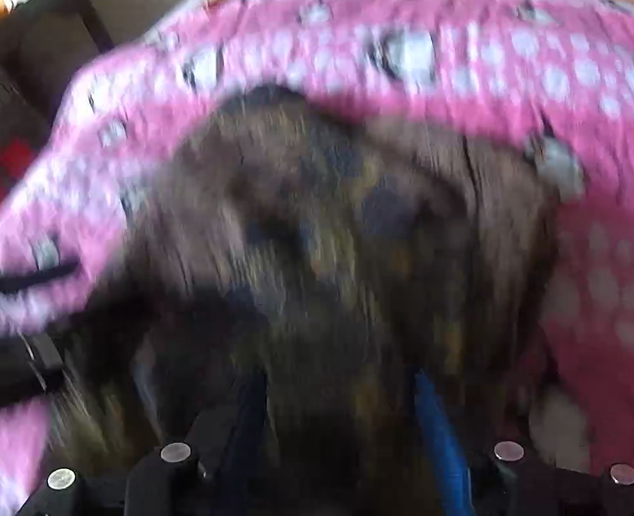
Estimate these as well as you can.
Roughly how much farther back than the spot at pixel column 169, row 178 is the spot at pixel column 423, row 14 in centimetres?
4 centimetres
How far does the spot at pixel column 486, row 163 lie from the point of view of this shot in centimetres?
16 centimetres
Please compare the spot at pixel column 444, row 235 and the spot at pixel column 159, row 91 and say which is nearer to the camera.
the spot at pixel column 444, row 235
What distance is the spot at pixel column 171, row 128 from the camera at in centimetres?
33 centimetres
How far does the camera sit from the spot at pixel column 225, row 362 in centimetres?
16 centimetres
